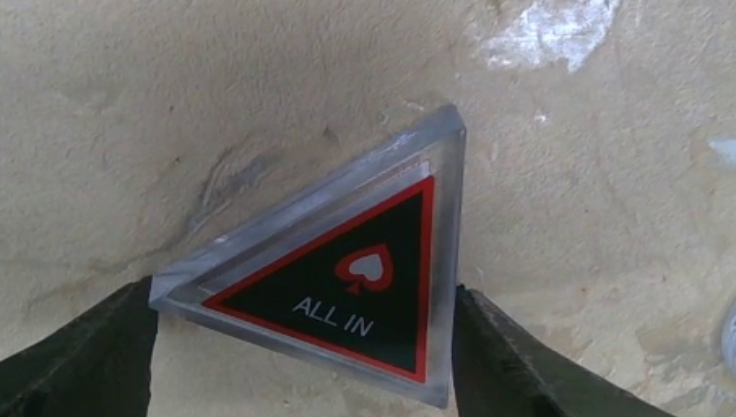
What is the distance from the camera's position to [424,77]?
0.423 ft

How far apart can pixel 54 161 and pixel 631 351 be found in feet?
0.449

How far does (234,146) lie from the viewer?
0.133 metres

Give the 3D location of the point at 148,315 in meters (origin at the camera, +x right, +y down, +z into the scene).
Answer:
(-0.043, 0.021, 0.134)

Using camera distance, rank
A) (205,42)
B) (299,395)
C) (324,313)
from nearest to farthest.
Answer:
1. (205,42)
2. (324,313)
3. (299,395)

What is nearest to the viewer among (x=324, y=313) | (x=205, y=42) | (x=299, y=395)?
(x=205, y=42)

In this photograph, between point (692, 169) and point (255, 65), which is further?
point (692, 169)

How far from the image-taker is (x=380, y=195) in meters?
0.135

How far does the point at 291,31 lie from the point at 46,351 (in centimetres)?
6.6

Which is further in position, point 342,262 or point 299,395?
point 299,395

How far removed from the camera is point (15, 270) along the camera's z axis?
0.468 feet

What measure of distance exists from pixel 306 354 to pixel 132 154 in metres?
0.054

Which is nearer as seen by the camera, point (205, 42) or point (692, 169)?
point (205, 42)

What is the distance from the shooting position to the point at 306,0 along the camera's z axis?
11.9cm

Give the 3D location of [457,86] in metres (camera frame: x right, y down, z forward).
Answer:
(0.017, -0.023, 0.131)

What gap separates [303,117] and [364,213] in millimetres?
22

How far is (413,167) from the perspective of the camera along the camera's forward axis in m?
0.135

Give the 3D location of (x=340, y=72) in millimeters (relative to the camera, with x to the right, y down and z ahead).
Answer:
(-5, -25, 127)

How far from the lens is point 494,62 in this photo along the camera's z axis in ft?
0.422

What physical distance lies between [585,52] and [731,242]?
61 mm

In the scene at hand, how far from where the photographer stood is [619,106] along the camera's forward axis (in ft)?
0.446

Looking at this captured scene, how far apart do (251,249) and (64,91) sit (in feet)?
0.151

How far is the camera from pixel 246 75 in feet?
0.411
